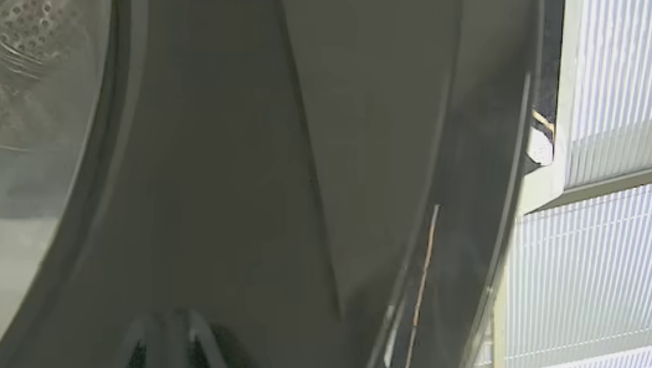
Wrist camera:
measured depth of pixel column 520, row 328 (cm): 182.2
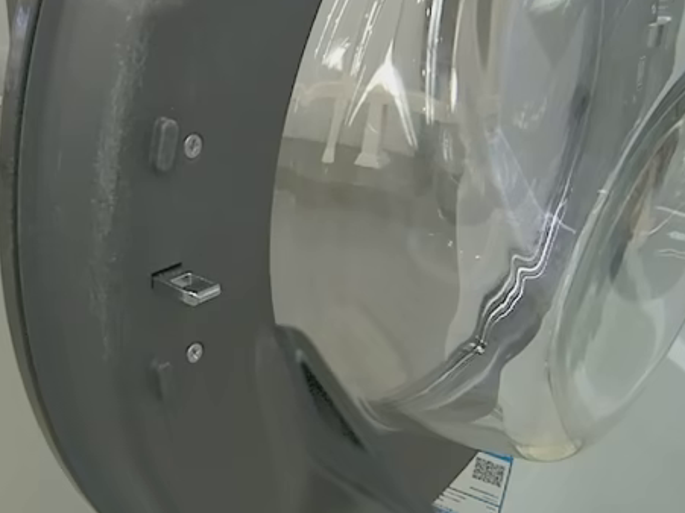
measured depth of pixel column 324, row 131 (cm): 25.1
